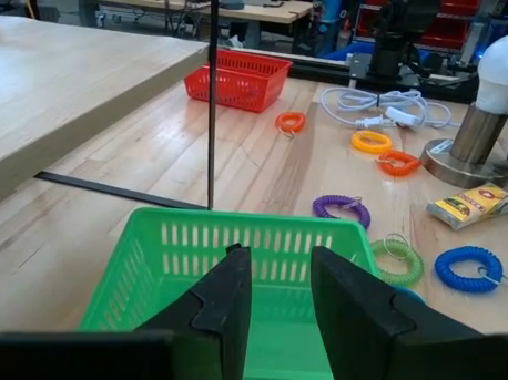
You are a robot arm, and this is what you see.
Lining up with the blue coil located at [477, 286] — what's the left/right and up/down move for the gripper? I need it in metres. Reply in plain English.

Aiming the tool tip at the blue coil located at [477, 286] without moving forward requires 0.164 m to the right and 0.098 m down.

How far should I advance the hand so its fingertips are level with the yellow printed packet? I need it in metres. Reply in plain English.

The gripper's remaining advance to be level with the yellow printed packet is 0.229 m.

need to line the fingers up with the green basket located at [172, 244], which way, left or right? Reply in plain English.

With respect to the fingers, the green basket is located on the left.

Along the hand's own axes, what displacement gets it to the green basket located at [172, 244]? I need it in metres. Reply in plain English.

Using the gripper's own axes, the move from the fingertips to the green basket located at [172, 244] is 0.065 m to the left, 0.057 m down and 0.129 m forward.

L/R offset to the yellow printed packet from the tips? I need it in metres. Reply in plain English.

In the left-right direction, the yellow printed packet is displaced from the claw by 0.215 m to the right.

